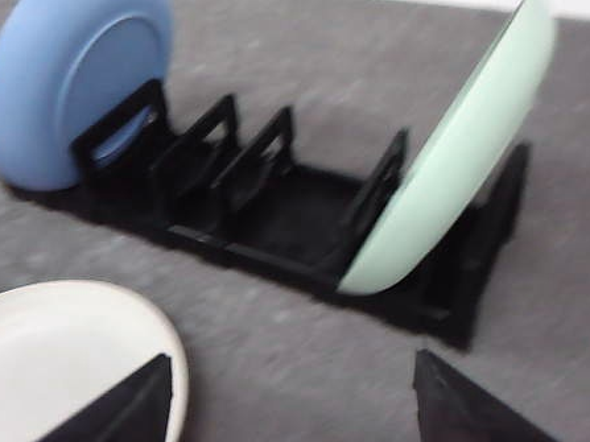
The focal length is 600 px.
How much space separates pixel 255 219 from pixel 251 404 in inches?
5.99

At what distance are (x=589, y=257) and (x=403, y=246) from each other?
19.5 cm

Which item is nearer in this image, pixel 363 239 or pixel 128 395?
pixel 128 395

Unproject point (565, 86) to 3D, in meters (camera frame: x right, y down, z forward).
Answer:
(0.252, -0.125, 0.561)

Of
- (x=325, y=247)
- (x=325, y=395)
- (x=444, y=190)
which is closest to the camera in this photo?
(x=444, y=190)

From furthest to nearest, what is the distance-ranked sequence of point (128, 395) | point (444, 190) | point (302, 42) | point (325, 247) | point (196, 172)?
point (302, 42), point (196, 172), point (325, 247), point (444, 190), point (128, 395)

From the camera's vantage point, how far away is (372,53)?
2.120ft

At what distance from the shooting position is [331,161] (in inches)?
20.29

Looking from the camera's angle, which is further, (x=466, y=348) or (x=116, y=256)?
(x=116, y=256)

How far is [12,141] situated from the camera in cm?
39.9

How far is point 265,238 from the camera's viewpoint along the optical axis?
44.5cm

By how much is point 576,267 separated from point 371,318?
0.143 metres

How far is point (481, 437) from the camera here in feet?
0.292

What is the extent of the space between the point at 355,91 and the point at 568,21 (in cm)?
25.6

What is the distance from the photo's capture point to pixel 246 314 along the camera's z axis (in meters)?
0.402

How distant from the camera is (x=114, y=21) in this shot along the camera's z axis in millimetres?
406

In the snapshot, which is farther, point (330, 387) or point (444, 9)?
point (444, 9)

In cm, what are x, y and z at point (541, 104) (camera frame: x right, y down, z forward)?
(22.2, -10.5, 54.4)

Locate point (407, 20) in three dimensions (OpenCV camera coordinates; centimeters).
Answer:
(12.9, -23.1, 69.5)

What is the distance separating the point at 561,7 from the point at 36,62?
558mm

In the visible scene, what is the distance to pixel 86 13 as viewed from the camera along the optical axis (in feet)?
1.253

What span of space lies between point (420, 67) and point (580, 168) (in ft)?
0.668

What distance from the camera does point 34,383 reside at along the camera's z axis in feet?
1.240
